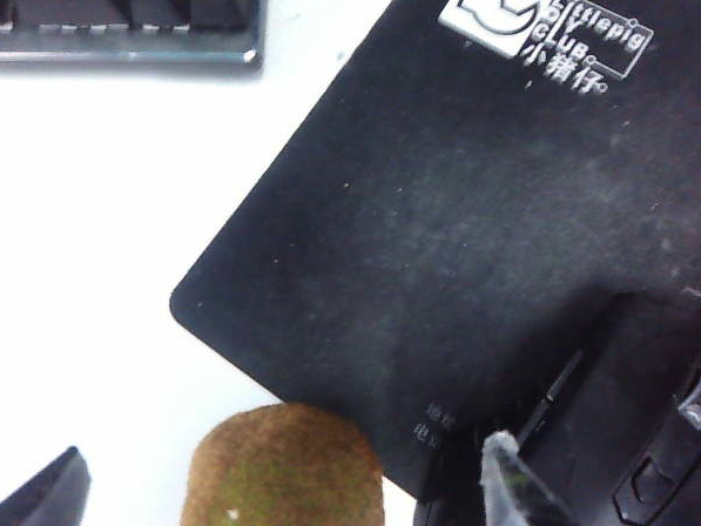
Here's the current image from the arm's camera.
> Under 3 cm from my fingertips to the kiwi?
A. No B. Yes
A
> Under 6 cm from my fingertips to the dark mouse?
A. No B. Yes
A
